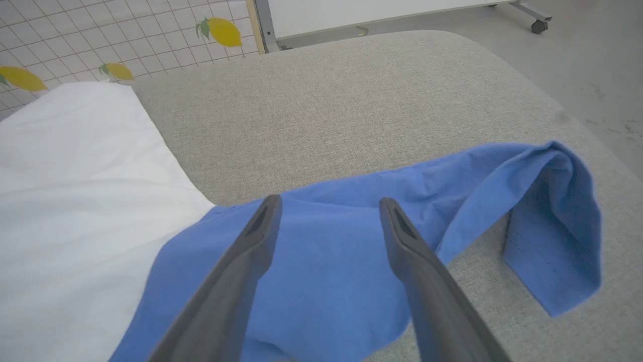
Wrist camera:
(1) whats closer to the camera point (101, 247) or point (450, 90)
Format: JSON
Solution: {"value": "point (101, 247)"}
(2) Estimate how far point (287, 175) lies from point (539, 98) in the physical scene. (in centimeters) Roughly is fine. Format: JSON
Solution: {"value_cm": 31}
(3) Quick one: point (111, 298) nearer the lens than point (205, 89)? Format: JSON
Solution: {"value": true}
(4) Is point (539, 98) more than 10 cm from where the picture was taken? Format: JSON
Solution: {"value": true}
